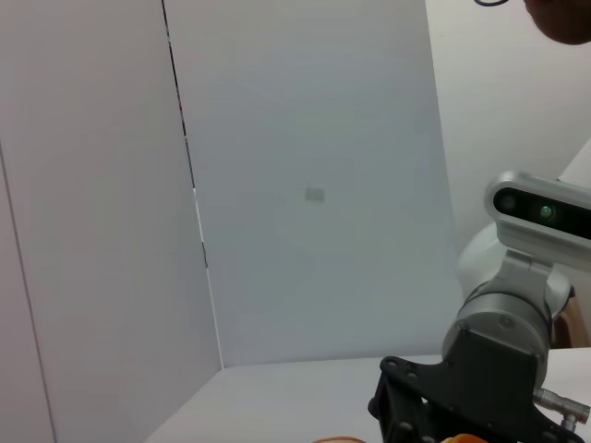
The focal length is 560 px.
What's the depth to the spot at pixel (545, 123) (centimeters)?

roughly 150.3 centimetres

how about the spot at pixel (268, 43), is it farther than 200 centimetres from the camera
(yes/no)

no

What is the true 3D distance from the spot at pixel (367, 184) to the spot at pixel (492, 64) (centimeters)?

roughly 87.7 centimetres

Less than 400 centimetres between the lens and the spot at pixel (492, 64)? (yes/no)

yes

